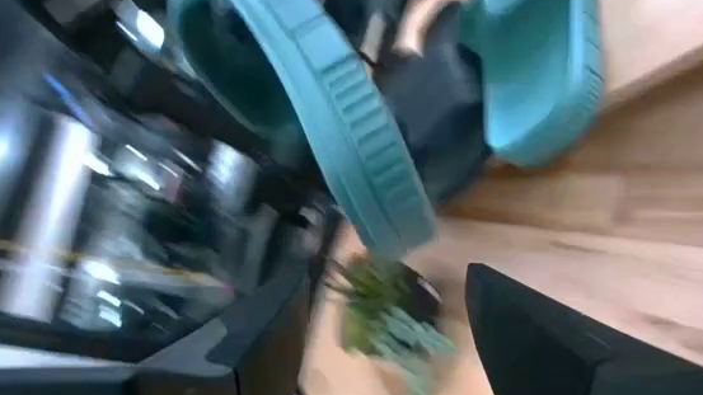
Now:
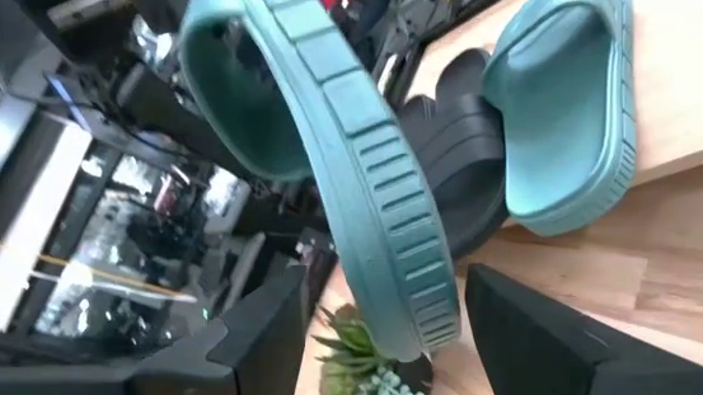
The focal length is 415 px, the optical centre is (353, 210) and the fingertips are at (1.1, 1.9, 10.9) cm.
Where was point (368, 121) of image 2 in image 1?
[334, 58]
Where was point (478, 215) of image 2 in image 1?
[465, 157]
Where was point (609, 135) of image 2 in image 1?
[573, 62]
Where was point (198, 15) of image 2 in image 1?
out of view
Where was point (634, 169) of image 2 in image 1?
[600, 95]
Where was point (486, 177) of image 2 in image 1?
[468, 119]
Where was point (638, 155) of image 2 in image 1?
[604, 82]
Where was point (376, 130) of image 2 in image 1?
[343, 65]
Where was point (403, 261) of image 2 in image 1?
[380, 182]
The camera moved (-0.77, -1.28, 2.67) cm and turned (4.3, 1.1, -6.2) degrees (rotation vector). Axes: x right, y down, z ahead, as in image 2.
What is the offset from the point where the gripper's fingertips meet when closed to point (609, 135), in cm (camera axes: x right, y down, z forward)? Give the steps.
Match in image 1: (573, 62)
Lens distortion: small
With the camera's turn undone = (573, 62) rotated by (-4.3, -1.1, 6.2) degrees = (571, 121)
Shift in x = 571 - 609 = -38 px
Pixels from centre = 571 - 353 = 218 px
Depth = (focal length * move right - pixels from centre * move ahead) / shift = (415 * (-0.77) - 218 * 2.67) / (-38) = (-319.55 - 582.06) / (-38) = -901.61 / (-38) = 23.7 cm
Right of the camera ~ 14.8 cm
Down from the camera ~ -4.4 cm
Offset = (right, down, depth) - fingertips = (14.8, -4.4, 23.7) - (1.1, 1.9, 10.9) = (13.7, -6.3, 12.8) cm
Between the fingers? no
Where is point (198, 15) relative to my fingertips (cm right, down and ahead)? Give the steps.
Match in image 1: out of view, so can't triangulate
Estimated depth ~ 16.4 cm
Right of the camera = (x - centre x) * depth / focal length = (198 - 353) * 16.4 / 415 = -6.1 cm
Down from the camera = (y - centre y) * depth / focal length = (15 - 210) * 16.4 / 415 = -7.7 cm
Offset = (right, down, depth) - fingertips = (-6.1, -7.7, 16.4) - (1.1, 1.9, 10.9) = (-7.2, -9.6, 5.5) cm
Between the fingers? no
